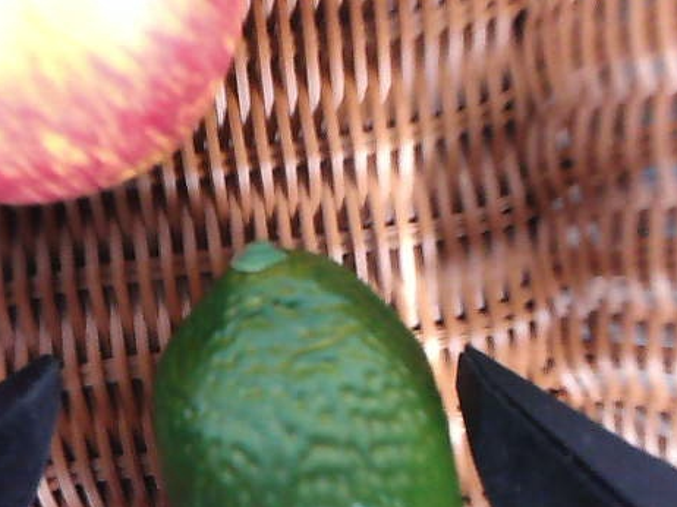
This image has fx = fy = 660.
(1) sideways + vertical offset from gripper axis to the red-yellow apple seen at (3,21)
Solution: left by 3.2cm, up by 6.4cm
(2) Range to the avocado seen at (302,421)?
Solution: 9.9cm
